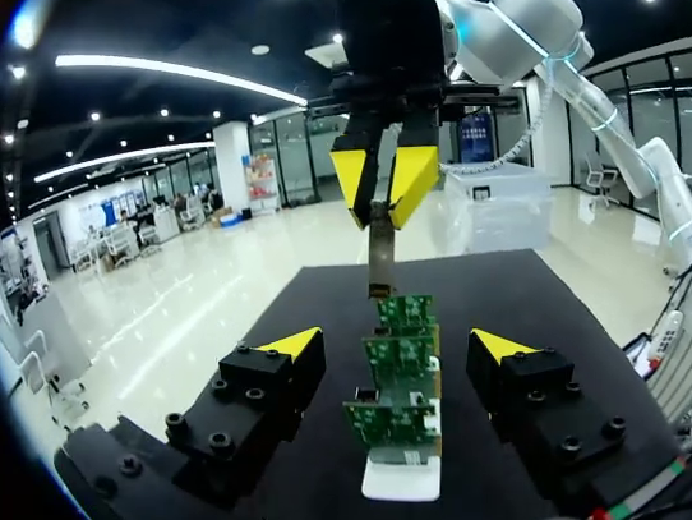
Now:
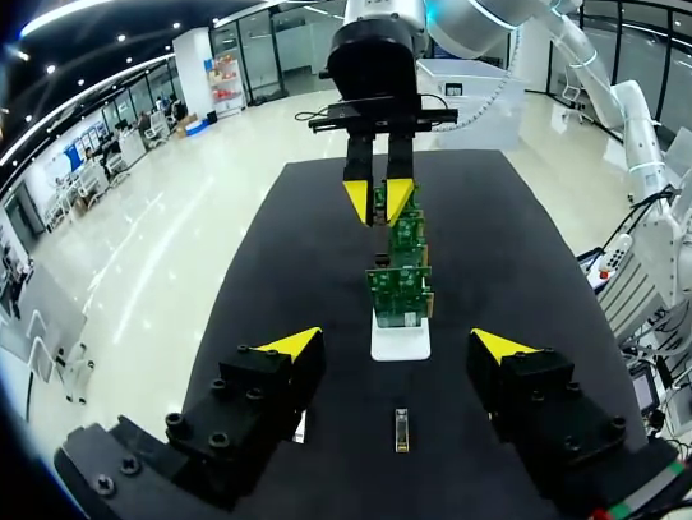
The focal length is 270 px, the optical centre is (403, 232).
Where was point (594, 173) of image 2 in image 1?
[627, 255]
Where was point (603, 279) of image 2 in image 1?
[653, 367]
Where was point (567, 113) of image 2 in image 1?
[593, 200]
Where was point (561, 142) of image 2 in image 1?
[590, 232]
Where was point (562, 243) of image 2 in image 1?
[609, 341]
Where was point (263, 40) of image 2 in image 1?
[299, 144]
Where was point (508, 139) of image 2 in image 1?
[539, 238]
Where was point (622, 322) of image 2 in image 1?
[676, 407]
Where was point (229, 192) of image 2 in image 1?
[256, 290]
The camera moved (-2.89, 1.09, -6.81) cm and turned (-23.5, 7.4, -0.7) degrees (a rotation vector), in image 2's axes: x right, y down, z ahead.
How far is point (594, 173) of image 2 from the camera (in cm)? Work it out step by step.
Same point in image 1: (627, 255)
Lens distortion: too large to triangulate
Depth by eye ~ 238.2 cm
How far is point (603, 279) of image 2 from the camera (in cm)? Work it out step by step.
Same point in image 1: (653, 367)
Lens distortion: too large to triangulate
Depth by eye ~ 63.5 cm
